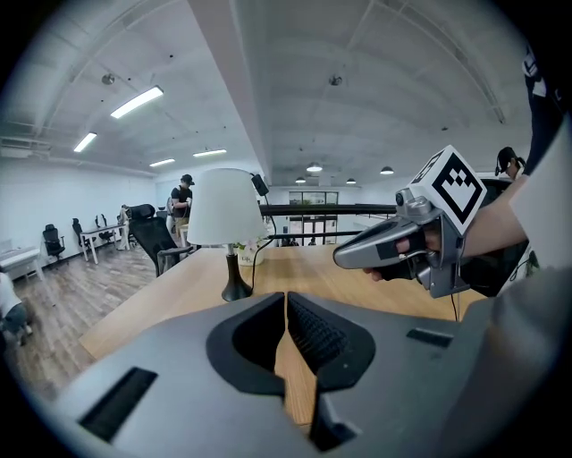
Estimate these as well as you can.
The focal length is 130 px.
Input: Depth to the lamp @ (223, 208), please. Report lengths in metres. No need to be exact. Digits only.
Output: 0.29
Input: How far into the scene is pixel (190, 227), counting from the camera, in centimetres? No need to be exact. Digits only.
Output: 29
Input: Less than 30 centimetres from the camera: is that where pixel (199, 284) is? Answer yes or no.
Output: No
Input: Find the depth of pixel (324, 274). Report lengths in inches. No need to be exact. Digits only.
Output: 21
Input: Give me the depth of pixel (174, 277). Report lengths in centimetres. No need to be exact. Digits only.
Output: 47
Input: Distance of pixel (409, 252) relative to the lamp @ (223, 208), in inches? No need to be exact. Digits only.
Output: 13
